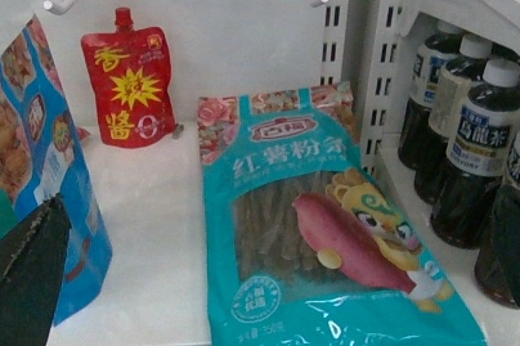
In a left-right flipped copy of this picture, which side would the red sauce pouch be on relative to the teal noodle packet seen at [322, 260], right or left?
right

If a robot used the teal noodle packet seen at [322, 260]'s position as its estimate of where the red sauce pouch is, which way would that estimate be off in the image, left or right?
right

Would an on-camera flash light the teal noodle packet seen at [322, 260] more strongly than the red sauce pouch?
yes

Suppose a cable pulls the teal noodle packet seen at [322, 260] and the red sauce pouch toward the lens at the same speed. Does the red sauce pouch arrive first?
no

